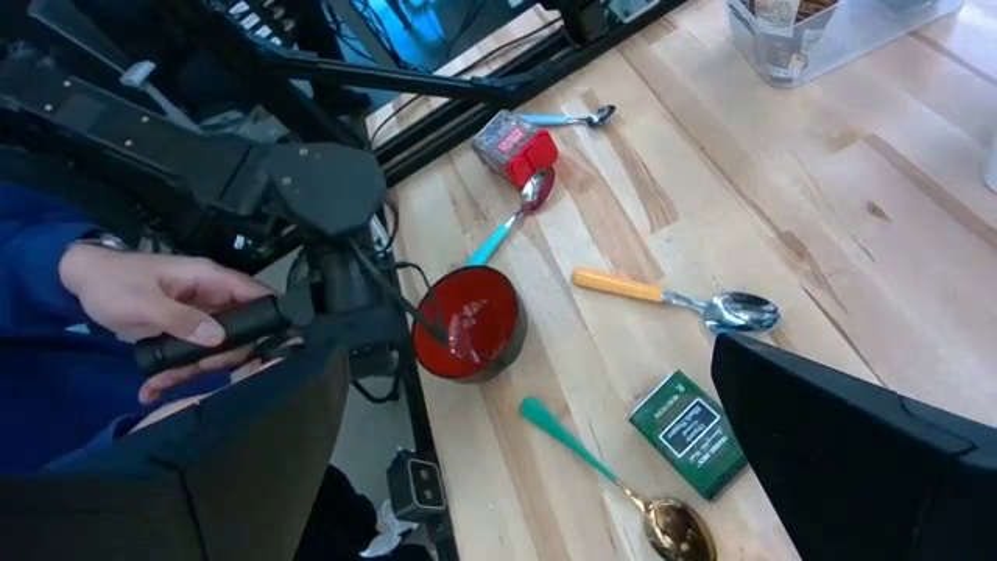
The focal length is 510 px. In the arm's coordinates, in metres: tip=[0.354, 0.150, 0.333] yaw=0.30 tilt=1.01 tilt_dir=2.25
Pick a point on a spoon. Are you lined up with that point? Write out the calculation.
Spoon: at (676, 530)
Where the gripper would land, going straight down: (748, 516)
Error right in the picture: about -0.048 m
Error up in the picture: about -0.008 m
Picture right, in the arm's axes = (cos(yaw), sin(yaw)) = (cos(0.30), sin(0.30)) = (0.955, 0.296)
Picture up, in the arm's axes = (-sin(yaw), cos(yaw)) = (-0.296, 0.955)
Move = error right * picture right + error up * picture up = -0.048 * (0.955, 0.296) + (-0.008) * (-0.296, 0.955) = (-0.043, -0.022) m
New position = tip + move = (0.354, 0.150) + (-0.043, -0.022) = (0.311, 0.128) m
Length of the move = sqrt((-0.043)^2 + (-0.022)^2) = 0.048 m
Lined up (within 0.02 m)? 0.048 >= 0.02, so no
